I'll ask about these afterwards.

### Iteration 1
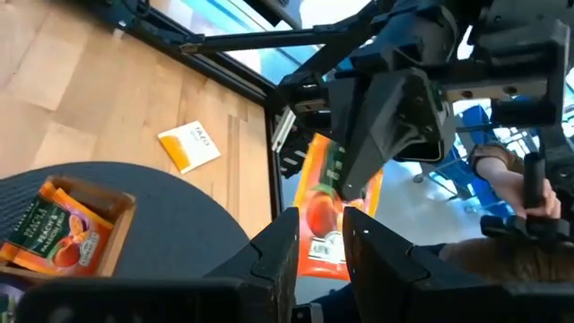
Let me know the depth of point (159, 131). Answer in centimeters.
42.5
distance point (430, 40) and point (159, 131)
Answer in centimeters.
36.6
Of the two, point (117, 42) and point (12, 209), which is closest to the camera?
point (12, 209)

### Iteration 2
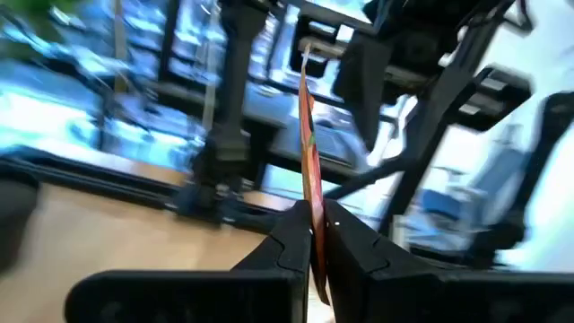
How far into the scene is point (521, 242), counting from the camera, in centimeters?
57.6

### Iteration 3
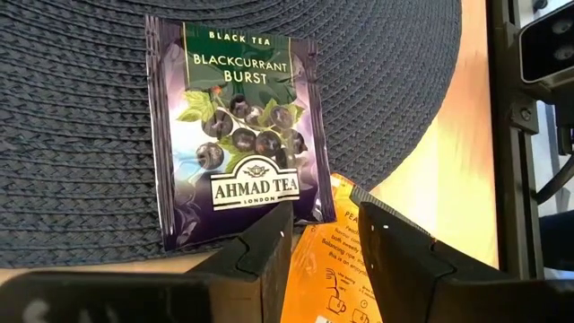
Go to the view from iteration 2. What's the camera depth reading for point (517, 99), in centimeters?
23.4

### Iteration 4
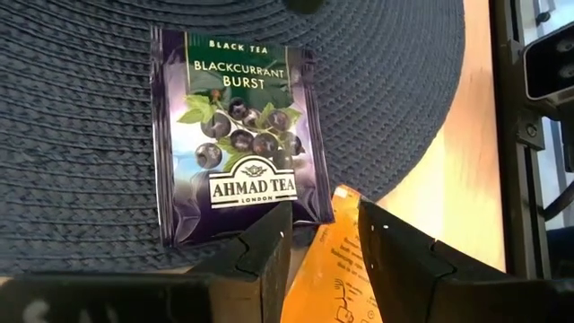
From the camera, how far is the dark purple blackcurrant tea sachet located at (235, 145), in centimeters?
11.0
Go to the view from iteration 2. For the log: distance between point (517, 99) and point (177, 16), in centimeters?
88.0
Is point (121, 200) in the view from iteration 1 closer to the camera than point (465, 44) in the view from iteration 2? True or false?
true
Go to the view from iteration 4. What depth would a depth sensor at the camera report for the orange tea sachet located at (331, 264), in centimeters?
11.4
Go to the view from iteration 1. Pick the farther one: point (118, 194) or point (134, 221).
point (134, 221)
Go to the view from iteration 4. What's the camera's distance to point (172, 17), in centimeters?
12.0
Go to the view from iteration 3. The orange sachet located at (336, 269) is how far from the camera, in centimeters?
11.6
